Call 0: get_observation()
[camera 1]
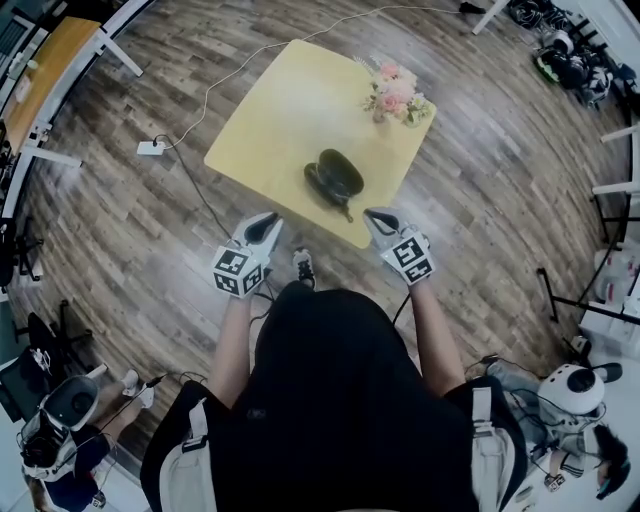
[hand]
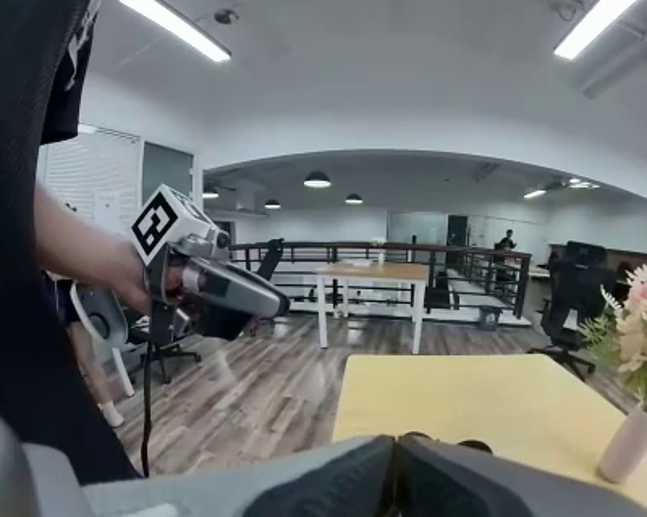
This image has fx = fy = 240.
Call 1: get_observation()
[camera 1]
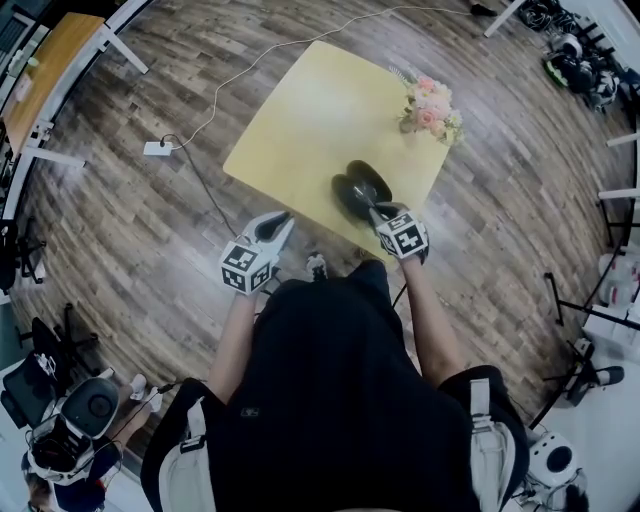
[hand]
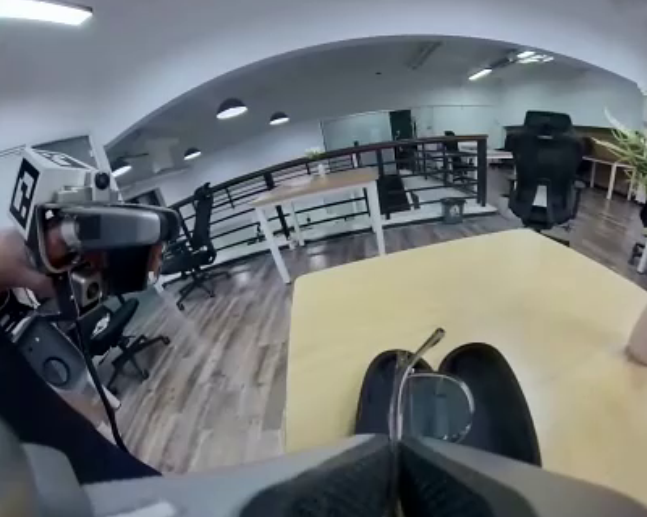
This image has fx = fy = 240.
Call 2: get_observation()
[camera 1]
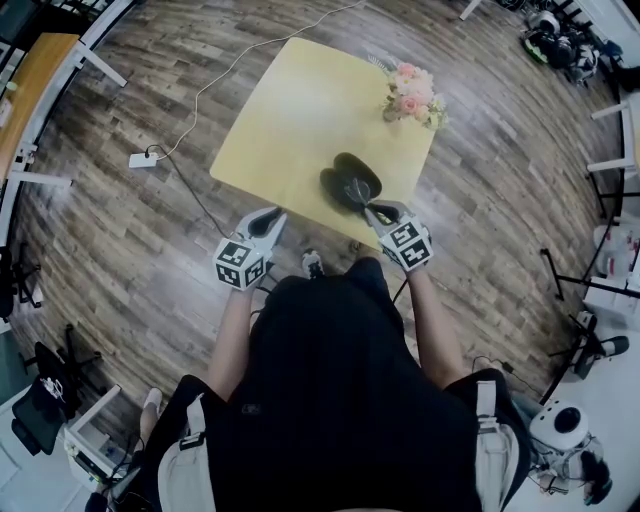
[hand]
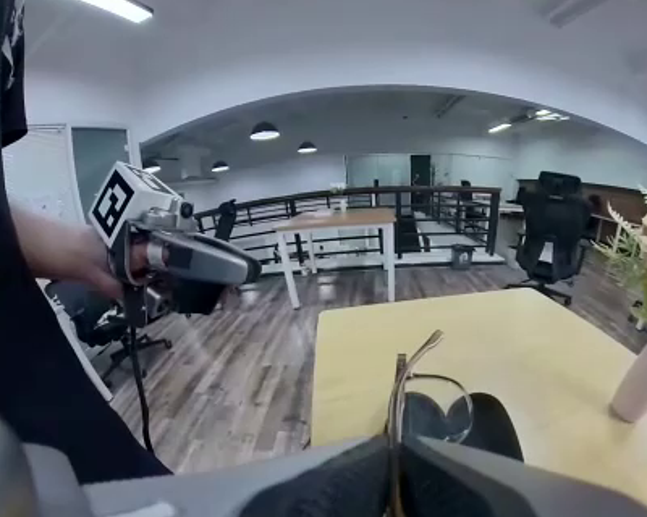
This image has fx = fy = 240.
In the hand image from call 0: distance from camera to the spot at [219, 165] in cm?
378 cm.
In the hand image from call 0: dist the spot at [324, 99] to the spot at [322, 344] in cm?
301 cm.
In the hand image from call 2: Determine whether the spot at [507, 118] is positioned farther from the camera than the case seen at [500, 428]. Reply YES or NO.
YES.
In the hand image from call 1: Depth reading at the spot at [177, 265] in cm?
266 cm.
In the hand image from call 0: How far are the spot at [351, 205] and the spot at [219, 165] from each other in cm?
266 cm.
